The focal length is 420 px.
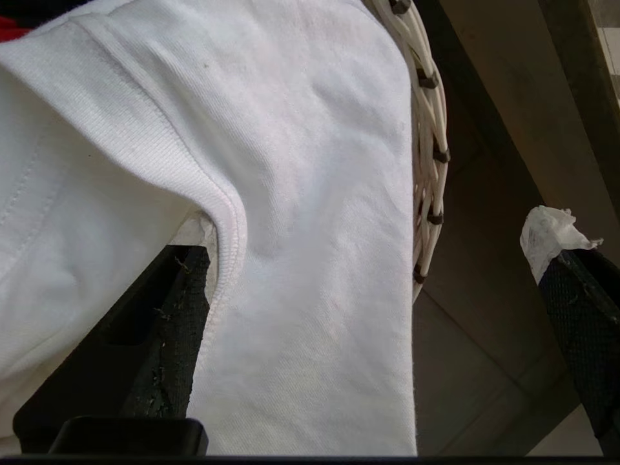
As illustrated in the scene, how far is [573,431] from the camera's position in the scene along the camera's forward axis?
1046mm

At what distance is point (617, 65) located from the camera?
13.32 inches

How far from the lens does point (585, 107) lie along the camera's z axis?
1.358 feet

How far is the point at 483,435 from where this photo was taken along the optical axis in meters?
1.093

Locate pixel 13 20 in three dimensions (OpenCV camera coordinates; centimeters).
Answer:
(-10.8, -7.8, 16.4)

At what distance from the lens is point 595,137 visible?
43.6cm

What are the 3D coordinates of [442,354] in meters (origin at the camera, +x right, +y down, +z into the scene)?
(0.277, 0.255, 0.868)

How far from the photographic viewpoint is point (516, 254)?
791 millimetres

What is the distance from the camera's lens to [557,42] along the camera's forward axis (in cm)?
37.7

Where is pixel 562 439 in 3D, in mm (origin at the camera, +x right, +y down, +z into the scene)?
(658, 540, 1049)

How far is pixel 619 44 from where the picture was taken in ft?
1.072

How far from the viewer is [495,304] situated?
2.786 ft

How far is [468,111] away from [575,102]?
193 mm

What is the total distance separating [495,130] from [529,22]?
23.3cm

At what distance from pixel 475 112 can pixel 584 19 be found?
0.904 ft
